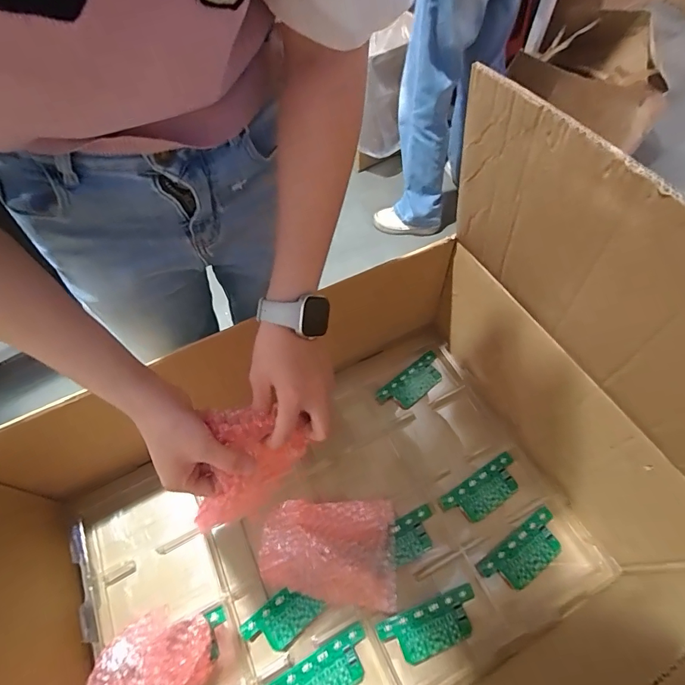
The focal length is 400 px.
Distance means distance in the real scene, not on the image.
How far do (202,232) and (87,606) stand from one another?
51.3 cm

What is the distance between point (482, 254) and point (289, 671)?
0.577 meters

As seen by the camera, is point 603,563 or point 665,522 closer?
point 665,522

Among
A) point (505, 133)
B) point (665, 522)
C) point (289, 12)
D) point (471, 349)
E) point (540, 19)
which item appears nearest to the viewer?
point (289, 12)

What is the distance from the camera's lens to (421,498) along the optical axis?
0.599 meters

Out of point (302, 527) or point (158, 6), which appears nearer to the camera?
point (158, 6)

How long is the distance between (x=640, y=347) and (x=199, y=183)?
1.350 ft

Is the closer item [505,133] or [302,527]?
[505,133]

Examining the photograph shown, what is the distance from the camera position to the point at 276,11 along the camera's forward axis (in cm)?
27.4

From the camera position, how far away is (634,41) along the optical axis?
4.854ft

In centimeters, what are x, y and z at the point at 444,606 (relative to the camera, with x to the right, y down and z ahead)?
(13.4, 34.6, 52.4)

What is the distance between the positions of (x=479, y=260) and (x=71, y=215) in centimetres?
46.3

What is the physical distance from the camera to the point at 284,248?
0.360 meters

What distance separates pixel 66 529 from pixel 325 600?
38.1 cm

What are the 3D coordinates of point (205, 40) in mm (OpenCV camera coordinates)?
(-72, -158, 211)

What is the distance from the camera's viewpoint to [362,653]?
0.508 m

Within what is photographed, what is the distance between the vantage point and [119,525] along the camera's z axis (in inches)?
23.39

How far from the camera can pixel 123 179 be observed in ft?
1.101

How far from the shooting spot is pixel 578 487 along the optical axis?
21.74 inches

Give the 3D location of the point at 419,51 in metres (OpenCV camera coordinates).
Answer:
(0.199, -0.756, 1.039)

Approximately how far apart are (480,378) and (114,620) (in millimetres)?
643

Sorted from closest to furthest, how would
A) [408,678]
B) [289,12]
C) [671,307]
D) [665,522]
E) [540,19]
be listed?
[289,12] < [671,307] < [665,522] < [408,678] < [540,19]

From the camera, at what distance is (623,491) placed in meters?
0.475
